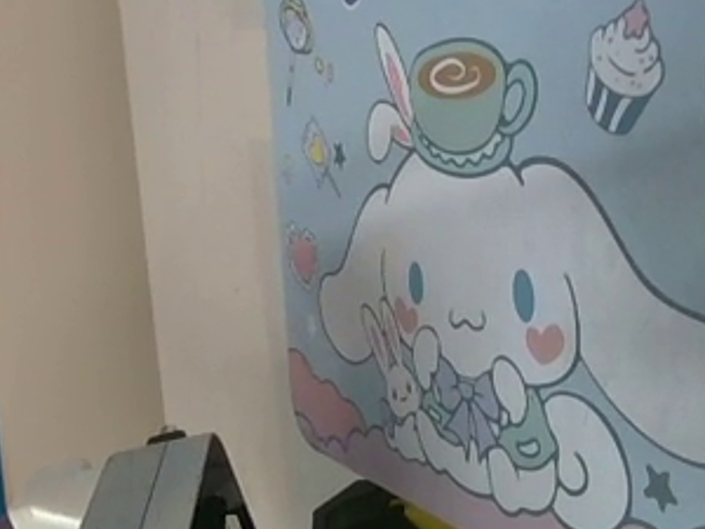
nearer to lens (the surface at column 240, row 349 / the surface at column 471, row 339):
The surface at column 471, row 339
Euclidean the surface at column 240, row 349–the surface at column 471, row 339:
15.0 in
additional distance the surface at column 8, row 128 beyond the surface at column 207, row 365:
7.2 in
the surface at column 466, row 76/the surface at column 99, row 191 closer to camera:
The surface at column 466, row 76
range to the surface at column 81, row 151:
31.8 in
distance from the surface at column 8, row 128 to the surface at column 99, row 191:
3.7 in
